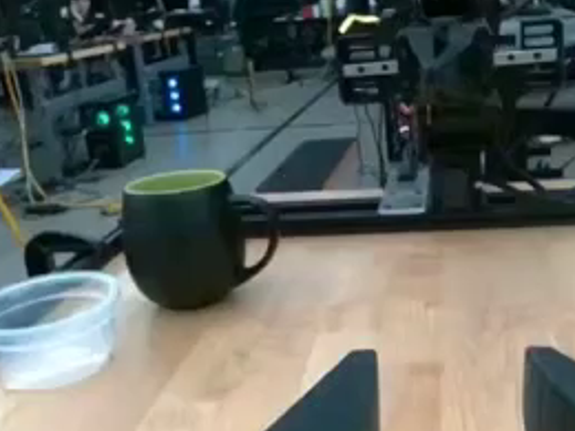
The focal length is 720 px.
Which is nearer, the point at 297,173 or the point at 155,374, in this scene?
the point at 155,374

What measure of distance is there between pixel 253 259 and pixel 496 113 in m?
0.28

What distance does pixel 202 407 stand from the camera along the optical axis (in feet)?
1.54

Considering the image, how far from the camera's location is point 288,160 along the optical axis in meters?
3.80

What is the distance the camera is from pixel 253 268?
2.127 ft

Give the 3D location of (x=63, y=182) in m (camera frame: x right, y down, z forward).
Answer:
(-1.250, -0.183, 4.255)

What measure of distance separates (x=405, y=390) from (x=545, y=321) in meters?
0.14

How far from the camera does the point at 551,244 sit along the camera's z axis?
0.66 metres

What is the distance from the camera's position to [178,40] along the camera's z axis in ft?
17.32

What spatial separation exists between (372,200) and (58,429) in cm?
44.0

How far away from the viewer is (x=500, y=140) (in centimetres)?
73.5

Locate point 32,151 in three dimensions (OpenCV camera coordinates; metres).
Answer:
(-1.389, -0.349, 4.176)

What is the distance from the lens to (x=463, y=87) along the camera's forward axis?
1.792 ft

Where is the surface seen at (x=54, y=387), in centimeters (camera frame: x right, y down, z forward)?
(-16.2, 12.2, 52.4)

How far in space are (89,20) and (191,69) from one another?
35.79 inches

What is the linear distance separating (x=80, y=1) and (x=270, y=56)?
1.45 meters

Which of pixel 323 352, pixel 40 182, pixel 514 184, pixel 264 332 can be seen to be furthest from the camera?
pixel 40 182

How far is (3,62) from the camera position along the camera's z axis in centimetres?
375.1

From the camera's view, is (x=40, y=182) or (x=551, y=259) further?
(x=40, y=182)

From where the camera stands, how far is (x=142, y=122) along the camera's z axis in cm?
467.7

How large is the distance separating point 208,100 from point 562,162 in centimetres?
457.3

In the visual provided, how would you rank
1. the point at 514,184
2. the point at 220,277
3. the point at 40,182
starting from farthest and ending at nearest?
the point at 40,182 > the point at 514,184 > the point at 220,277

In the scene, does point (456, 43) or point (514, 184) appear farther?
point (514, 184)
